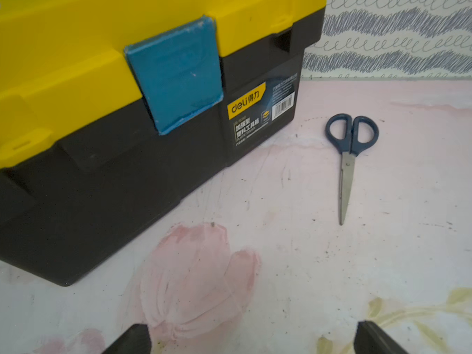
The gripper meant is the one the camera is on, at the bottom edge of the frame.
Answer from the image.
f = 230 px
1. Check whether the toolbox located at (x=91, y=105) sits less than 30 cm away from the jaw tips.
yes
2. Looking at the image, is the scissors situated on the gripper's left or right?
right
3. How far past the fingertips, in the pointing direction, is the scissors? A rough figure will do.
24 cm
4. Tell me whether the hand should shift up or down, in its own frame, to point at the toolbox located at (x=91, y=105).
up
